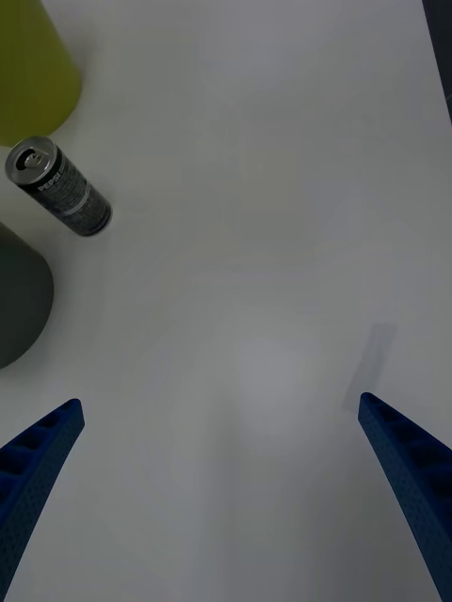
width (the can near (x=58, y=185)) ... 5 centimetres
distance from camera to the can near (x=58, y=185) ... 34 centimetres
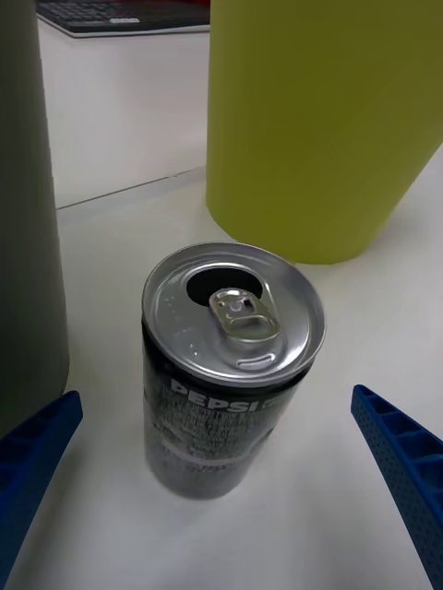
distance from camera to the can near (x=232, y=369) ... 9 centimetres
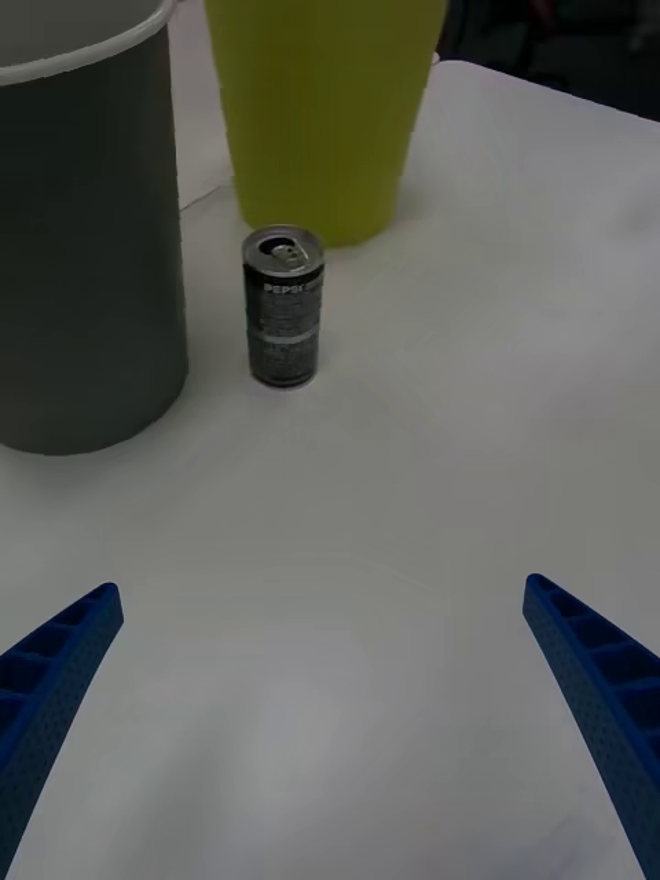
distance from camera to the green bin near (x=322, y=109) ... 40 centimetres
